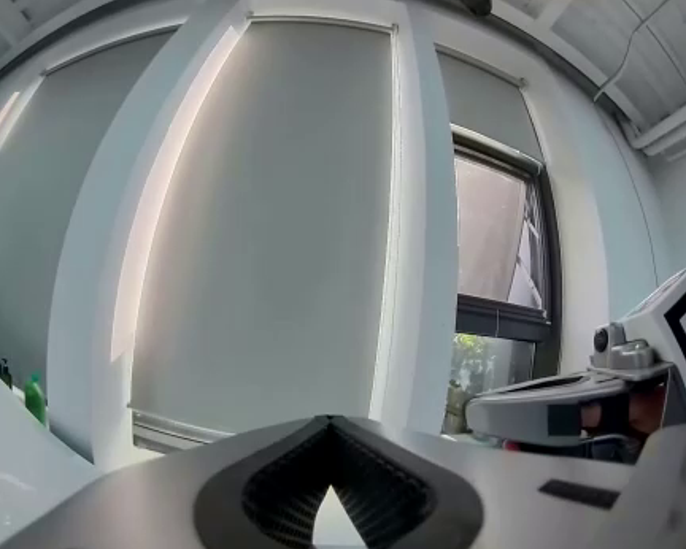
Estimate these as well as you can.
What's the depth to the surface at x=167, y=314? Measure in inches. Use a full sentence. The distance between the lens and the surface at x=167, y=314 is 23.5 inches.
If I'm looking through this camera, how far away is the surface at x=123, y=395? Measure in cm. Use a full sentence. The estimated depth of the surface at x=123, y=395 from the camera is 50.2 centimeters.
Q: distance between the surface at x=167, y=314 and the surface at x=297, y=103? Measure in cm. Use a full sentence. From the surface at x=167, y=314 to the surface at x=297, y=103 it is 86.5 centimeters.
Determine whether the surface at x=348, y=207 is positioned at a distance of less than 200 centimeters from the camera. Yes
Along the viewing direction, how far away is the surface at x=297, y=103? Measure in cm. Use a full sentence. The z-distance from the camera to the surface at x=297, y=103 is 80.6 centimeters.
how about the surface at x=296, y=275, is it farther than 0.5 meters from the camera Yes
